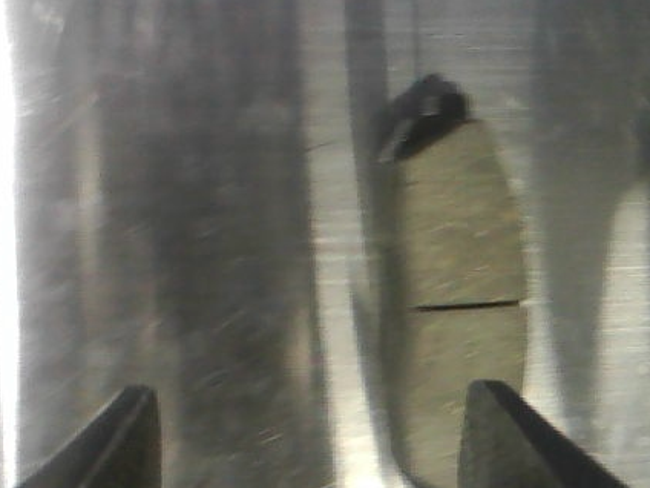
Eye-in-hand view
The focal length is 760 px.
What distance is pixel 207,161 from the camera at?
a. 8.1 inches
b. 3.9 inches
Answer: a. 8.1 inches
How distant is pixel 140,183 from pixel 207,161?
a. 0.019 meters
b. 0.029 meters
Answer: a. 0.019 meters
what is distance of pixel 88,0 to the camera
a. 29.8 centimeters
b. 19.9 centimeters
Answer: b. 19.9 centimeters
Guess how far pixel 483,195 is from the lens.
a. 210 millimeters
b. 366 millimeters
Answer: a. 210 millimeters
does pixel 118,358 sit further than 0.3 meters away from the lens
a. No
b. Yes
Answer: a. No
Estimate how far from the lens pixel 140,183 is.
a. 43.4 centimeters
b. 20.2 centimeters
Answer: b. 20.2 centimeters
